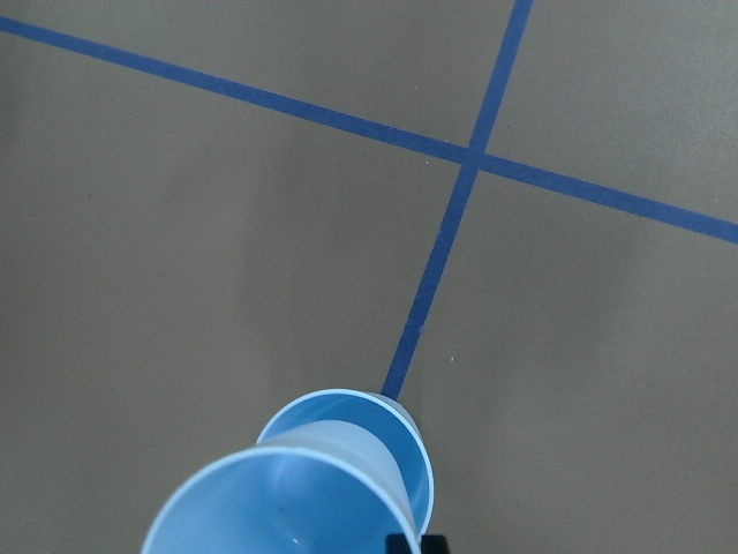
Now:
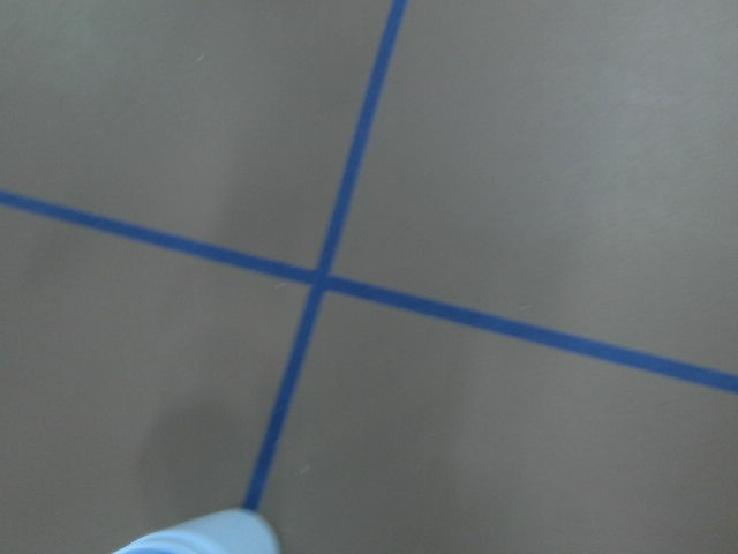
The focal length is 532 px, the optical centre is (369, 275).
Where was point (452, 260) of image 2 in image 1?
[630, 142]
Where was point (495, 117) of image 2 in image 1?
out of view
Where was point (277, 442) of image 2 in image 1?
[417, 332]
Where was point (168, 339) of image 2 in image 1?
[299, 216]
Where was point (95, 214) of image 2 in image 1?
[219, 77]
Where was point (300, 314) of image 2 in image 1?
[449, 195]
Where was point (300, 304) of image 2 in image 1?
[449, 184]
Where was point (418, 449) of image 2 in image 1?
[578, 349]
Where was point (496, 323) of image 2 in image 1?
[679, 216]
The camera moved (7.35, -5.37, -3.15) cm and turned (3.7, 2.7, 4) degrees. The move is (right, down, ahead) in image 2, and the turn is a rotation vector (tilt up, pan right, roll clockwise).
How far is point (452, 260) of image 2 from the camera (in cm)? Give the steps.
Same point in image 1: (630, 142)
Lens distortion: small
With the camera's turn undone = (630, 142) rotated by (-3.7, -2.7, -4) degrees = (588, 164)
Shift in x = 588 - 452 = 136 px
Pixels from centre = 588 - 369 = 219 px
Depth = (focal length * move right - pixels from centre * move ahead) / shift = (532 * 7.35 - 219 * (-3.15)) / 136 = (3910.2 - (-689.85)) / 136 = 4600.05 / 136 = 33.8 cm
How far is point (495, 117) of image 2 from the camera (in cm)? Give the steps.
Same point in image 1: out of view, so can't triangulate
Estimated depth: about 34.8 cm
